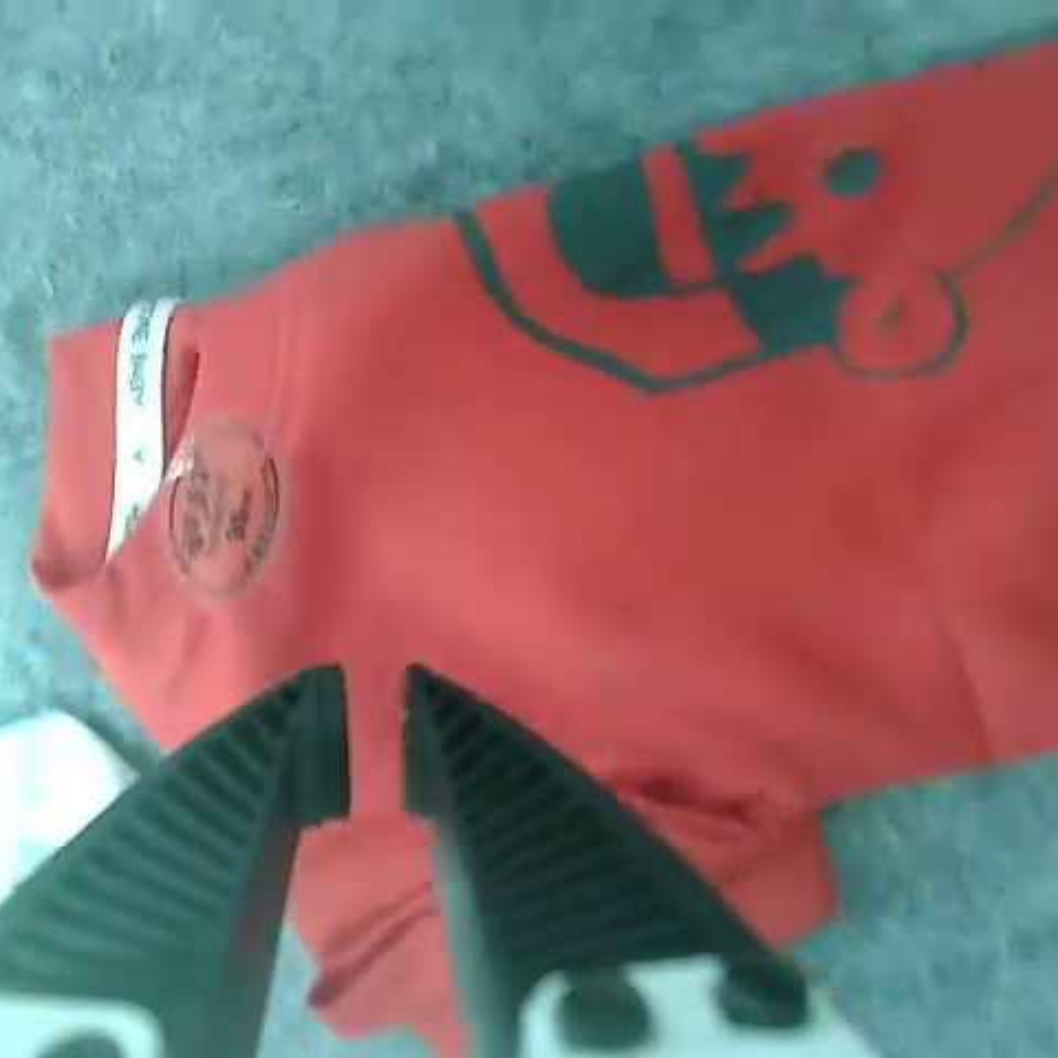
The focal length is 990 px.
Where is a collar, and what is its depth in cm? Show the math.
Position in the image: (144, 422)
Opposite edges: (96, 579), (116, 322)
Span in pixels = √((116 - 96)² + (579 - 322)²) = 258 px
Physical span ≈ 5.3 cm
Distance from the camera = focal length × physical span / span in pixels = 990 × 5.3 / 258 = 20.3 cm
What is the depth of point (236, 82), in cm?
21.3
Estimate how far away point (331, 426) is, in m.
0.198
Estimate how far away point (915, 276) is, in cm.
20.8
